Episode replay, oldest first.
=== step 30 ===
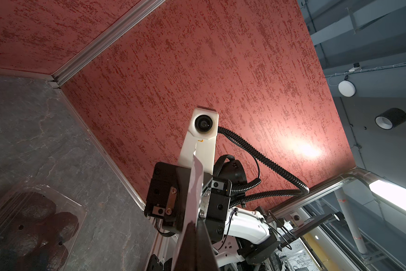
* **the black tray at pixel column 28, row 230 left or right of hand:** Left
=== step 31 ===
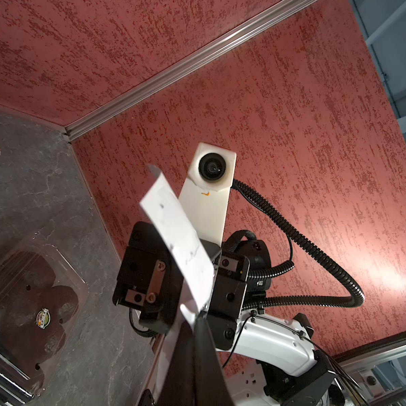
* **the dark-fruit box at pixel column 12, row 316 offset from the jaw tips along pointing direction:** 13.6 cm
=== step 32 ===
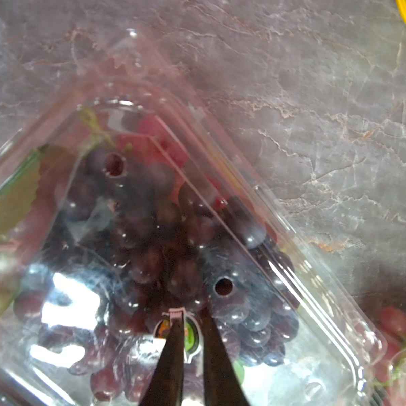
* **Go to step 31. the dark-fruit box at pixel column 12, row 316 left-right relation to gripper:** Left
